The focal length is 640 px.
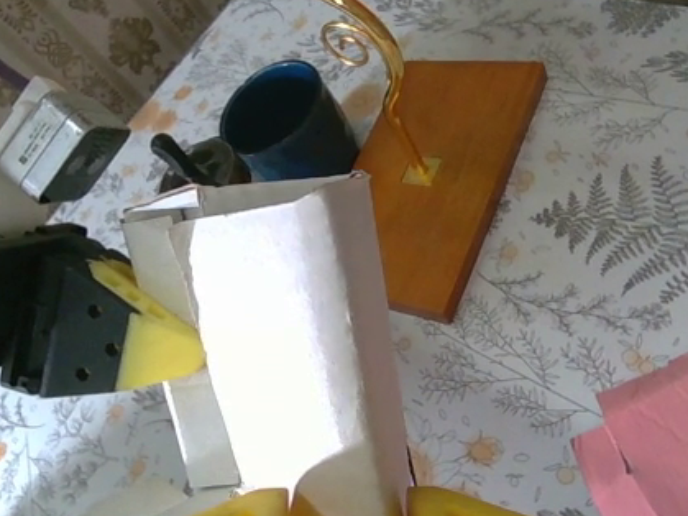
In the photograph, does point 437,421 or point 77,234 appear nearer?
point 77,234

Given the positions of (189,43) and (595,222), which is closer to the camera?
(595,222)

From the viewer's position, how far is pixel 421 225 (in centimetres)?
45.4

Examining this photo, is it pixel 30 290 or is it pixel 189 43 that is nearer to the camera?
pixel 30 290

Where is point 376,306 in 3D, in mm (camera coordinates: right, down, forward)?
(4, 7, 88)

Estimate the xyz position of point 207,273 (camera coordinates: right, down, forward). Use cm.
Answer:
(-1.9, 0.2, 8.8)

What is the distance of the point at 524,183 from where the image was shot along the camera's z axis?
1.495ft

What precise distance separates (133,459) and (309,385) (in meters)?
0.46

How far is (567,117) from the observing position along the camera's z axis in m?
0.47

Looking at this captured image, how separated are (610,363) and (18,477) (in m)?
0.47

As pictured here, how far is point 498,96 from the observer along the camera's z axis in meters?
0.48

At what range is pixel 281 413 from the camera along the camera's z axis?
86 mm

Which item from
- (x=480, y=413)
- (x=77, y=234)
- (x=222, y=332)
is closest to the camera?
(x=222, y=332)

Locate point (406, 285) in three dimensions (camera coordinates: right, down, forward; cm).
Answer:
(4.2, 1.9, 43.6)

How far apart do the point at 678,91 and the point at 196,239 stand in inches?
17.48

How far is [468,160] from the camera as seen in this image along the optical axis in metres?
0.47

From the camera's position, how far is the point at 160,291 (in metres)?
0.28

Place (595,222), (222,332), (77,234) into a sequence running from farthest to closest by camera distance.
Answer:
1. (595,222)
2. (77,234)
3. (222,332)

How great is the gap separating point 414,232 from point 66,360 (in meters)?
0.26

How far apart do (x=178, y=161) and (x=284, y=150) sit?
0.255 feet

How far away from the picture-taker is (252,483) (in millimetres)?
95

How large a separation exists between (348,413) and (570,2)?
0.53m

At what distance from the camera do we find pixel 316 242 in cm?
7.7
